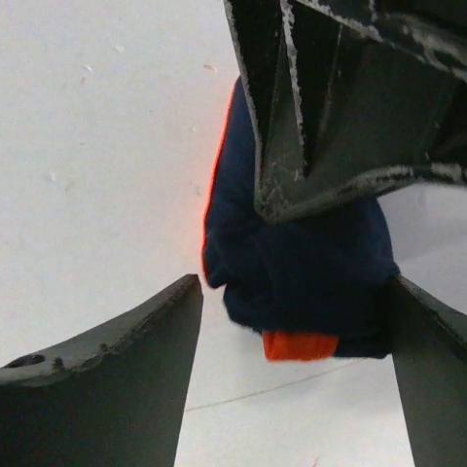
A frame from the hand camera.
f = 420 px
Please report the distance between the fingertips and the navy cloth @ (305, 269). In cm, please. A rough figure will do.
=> Estimated at 2 cm.
